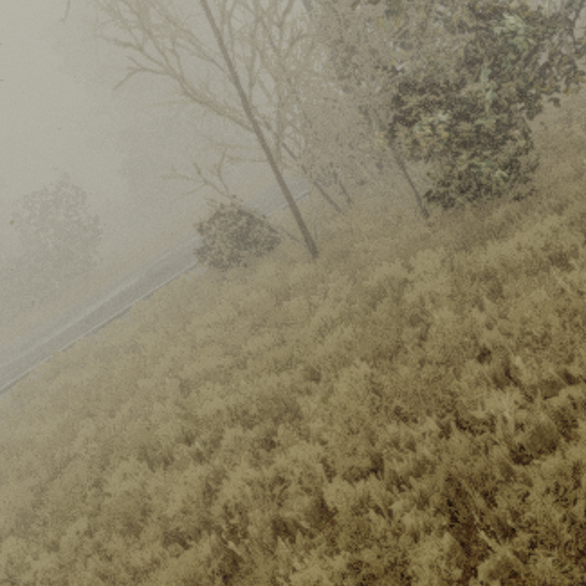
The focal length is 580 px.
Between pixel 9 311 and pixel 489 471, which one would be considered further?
pixel 9 311

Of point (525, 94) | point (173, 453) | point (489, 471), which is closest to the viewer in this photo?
point (489, 471)

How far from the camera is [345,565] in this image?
188 inches

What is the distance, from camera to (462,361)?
22.7ft

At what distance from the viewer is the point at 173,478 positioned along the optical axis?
24.4ft

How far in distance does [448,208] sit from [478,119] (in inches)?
72.9

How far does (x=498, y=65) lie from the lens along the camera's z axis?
9494 mm

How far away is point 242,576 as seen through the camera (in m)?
5.91

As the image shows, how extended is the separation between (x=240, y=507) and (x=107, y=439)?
3343 millimetres

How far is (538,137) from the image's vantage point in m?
12.2

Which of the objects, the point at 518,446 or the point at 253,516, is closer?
the point at 518,446

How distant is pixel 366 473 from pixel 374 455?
0.18 meters

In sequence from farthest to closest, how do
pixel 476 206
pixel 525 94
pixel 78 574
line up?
pixel 476 206, pixel 525 94, pixel 78 574

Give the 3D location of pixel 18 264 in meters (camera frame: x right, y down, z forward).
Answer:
(-13.57, -1.60, 28.49)

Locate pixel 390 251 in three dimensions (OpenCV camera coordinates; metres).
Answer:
(1.85, -0.86, 11.05)

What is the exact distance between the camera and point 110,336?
15876 mm

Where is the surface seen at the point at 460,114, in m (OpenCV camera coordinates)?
(2.69, -2.89, 8.92)

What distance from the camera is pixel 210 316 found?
1229 centimetres

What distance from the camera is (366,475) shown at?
6089 millimetres

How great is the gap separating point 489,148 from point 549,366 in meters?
5.68

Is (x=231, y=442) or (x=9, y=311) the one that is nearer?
(x=231, y=442)
